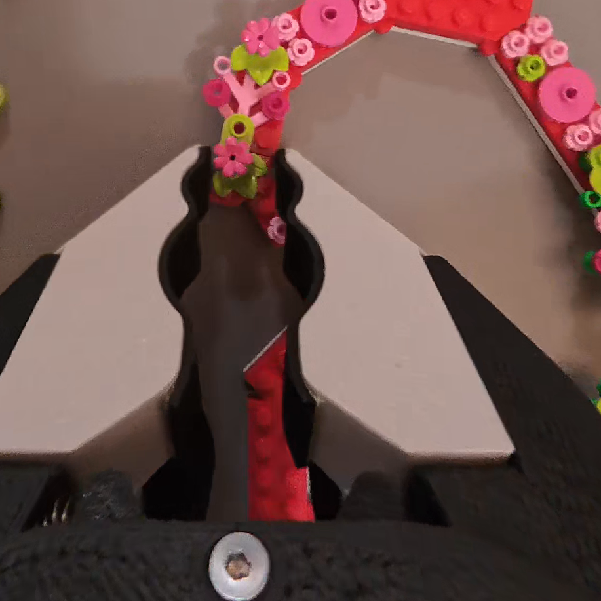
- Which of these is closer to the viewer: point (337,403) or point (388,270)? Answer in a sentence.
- Weighing point (337,403) against point (388,270) for camera distance, the nearer is point (337,403).
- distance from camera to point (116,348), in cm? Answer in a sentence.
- The distance from the camera to point (116,348) comes out to 7.8 centimeters.
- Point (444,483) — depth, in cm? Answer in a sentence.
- The distance between the lens and point (444,483) is 6.8 centimeters.
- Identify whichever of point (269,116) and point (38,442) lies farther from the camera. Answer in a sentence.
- Of point (269,116) and point (38,442), the more distant from the viewpoint is point (269,116).
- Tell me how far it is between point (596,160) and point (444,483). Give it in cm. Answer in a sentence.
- The segment joining point (596,160) and point (444,483) has a length of 12.5 centimeters.
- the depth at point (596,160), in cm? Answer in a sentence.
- In this image, the depth of point (596,160) is roughly 15.5 centimeters.
